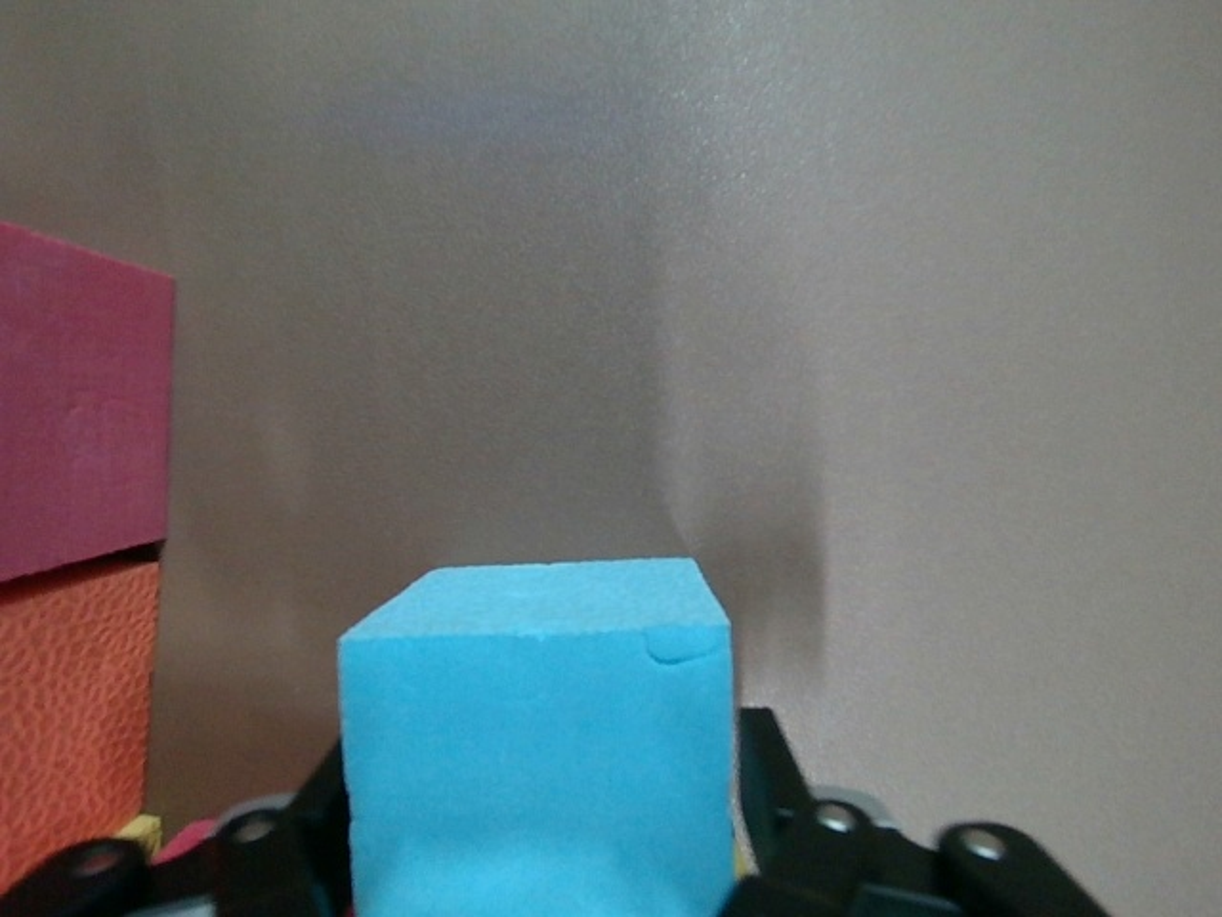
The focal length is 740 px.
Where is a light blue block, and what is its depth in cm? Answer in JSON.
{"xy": [537, 707], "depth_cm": 10.5}
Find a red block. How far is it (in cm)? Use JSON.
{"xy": [86, 319], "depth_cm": 13.9}
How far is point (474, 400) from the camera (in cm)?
16.7
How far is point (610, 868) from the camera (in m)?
0.10
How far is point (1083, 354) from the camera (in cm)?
16.6
